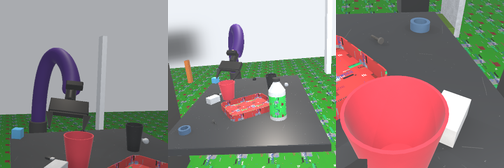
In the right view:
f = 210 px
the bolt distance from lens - 43.9 cm
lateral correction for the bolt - left
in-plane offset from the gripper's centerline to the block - right 2.0 cm, then up 0.5 cm
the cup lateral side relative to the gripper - left
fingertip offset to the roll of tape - left 3.4 cm, then up 16.3 cm, then forward 36.7 cm
